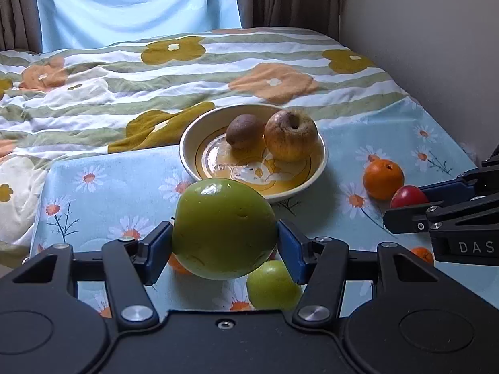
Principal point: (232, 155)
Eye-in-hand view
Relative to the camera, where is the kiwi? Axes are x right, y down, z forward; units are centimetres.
[2.8, -3.9, 42.2]

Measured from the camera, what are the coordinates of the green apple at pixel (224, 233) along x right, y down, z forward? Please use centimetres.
[0.0, 3.2, 12.6]

